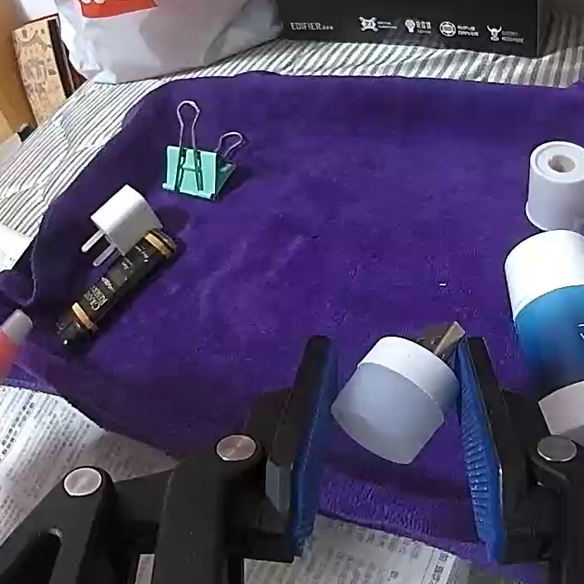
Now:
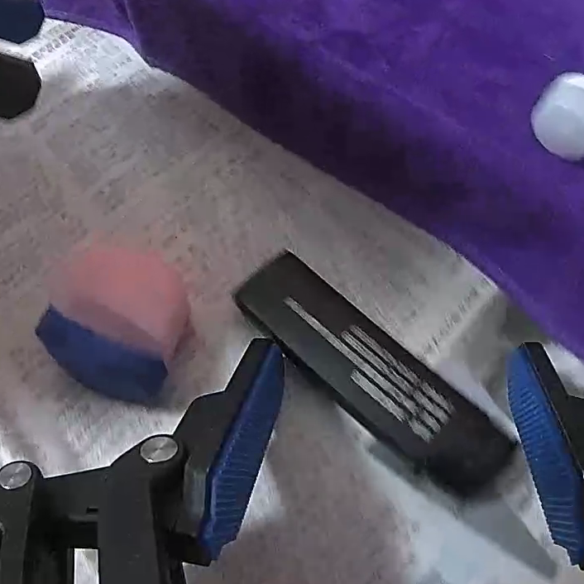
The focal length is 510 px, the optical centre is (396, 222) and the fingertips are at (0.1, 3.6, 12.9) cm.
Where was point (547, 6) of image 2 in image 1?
[430, 209]
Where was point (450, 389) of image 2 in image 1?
out of view
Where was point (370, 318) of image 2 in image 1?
out of view
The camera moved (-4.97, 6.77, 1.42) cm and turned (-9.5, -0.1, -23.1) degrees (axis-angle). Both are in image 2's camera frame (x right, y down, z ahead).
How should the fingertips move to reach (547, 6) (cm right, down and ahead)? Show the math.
Same point in image 1: (430, 209)
Lens distortion: too large to triangulate
Depth by eye ≈ 22.9 cm
Right of the camera ≈ 7.4 cm
Down from the camera ≈ -10.7 cm
Offset = (right, down, depth) − fingertips = (7.4, -10.7, 22.9) − (0.1, 3.6, 12.9) = (7.3, -14.3, 10.0) cm
Between the fingers? no
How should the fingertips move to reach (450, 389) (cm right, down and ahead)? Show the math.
Same point in image 1: out of view, so can't triangulate
Depth by eye ≈ 11.7 cm
Right of the camera ≈ 1.3 cm
Down from the camera ≈ 4.0 cm
Offset = (right, down, depth) − fingertips = (1.3, 4.0, 11.7) − (0.1, 3.6, 12.9) = (1.2, 0.4, -1.2) cm
Between the fingers? yes
